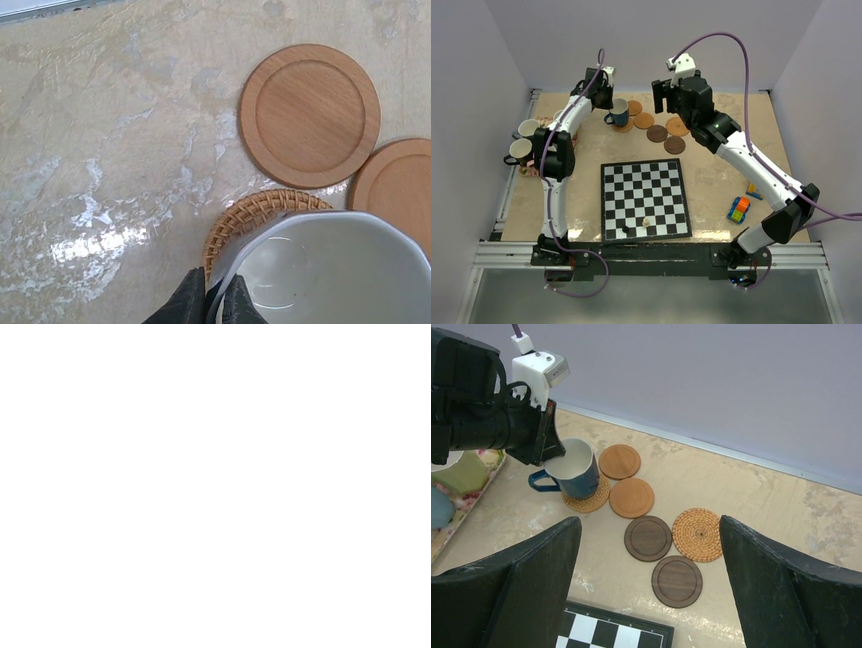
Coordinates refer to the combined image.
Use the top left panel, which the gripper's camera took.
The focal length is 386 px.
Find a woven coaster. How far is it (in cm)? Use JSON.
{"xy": [256, 210], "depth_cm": 24.0}
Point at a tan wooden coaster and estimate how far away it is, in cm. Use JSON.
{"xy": [311, 114], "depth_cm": 24.0}
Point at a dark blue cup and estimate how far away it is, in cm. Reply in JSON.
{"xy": [340, 301], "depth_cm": 16.6}
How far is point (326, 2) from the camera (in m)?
0.245
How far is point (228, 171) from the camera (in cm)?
24.2
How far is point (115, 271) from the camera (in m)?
0.237
